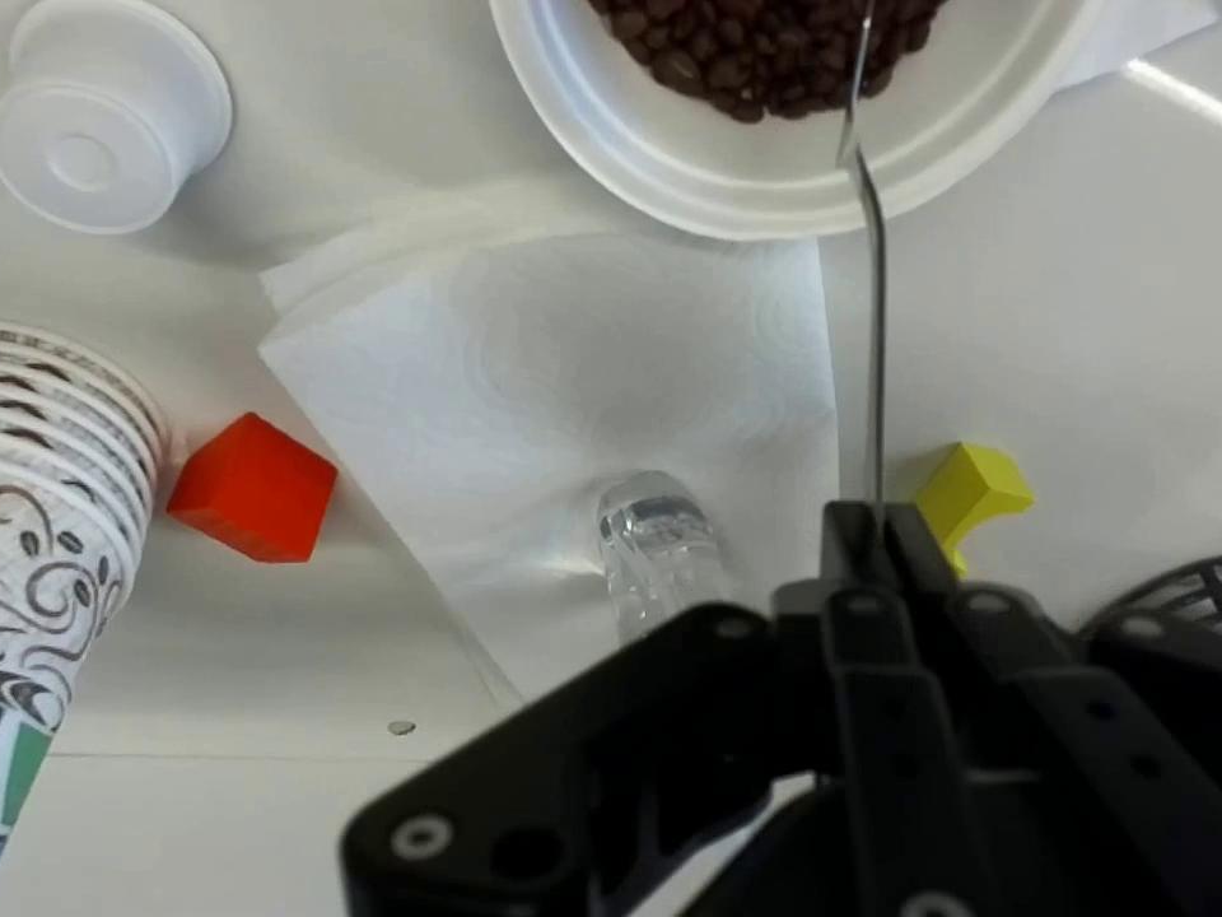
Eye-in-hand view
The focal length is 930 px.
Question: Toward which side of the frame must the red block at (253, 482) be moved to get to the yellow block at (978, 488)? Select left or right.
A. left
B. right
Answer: B

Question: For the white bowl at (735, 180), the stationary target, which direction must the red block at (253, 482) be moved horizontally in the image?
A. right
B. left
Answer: A

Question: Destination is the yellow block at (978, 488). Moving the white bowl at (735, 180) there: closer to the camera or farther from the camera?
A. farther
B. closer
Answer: A

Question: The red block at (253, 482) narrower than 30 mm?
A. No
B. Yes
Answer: A

